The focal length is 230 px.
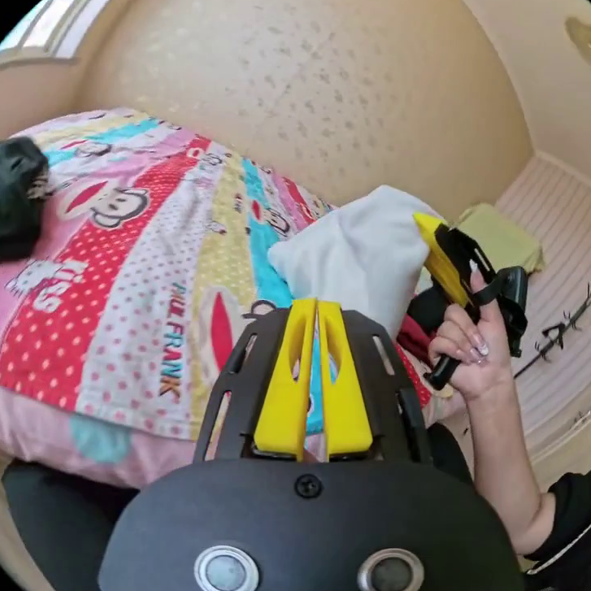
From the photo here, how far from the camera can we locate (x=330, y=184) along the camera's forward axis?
1.506m

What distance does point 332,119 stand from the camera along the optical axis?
120.8 centimetres

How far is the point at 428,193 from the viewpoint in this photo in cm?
164.8

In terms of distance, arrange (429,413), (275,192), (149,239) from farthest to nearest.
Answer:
(275,192), (429,413), (149,239)

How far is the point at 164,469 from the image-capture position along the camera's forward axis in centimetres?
15.9

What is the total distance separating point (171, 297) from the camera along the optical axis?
11.24 inches

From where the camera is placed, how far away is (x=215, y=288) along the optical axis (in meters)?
0.351

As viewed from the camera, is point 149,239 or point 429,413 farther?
point 429,413

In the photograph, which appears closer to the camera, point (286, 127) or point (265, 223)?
point (265, 223)

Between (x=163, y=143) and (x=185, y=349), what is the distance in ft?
3.136

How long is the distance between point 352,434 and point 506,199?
2.884m

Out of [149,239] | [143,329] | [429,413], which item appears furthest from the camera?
[429,413]

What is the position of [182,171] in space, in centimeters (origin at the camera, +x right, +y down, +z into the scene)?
(-34.9, -37.5, 60.3)

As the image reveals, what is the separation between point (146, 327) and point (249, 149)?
1389 mm

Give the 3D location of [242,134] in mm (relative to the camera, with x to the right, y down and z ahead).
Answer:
(-337, -966, 1184)

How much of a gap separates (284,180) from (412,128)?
1.031 meters

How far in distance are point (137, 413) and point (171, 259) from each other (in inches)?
9.43

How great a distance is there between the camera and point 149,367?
0.657ft

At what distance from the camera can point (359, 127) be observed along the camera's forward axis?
4.136ft

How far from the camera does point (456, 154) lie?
55.71 inches

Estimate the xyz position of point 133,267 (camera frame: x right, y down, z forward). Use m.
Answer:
(-0.223, -0.040, 0.273)

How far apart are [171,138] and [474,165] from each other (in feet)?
7.520
